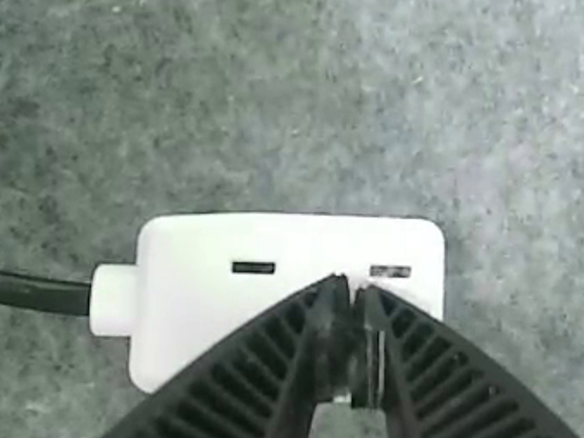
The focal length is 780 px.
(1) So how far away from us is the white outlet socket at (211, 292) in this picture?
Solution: 13.3 centimetres.
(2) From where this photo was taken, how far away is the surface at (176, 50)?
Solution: 14.6 centimetres.
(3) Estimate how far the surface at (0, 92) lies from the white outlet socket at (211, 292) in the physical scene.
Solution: 5.3 centimetres.
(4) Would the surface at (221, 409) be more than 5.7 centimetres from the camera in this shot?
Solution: Yes.
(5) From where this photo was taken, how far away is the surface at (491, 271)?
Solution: 14.7 centimetres.
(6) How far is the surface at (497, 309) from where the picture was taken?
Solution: 14.7 centimetres.
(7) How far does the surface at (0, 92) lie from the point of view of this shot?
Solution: 14.5 centimetres.
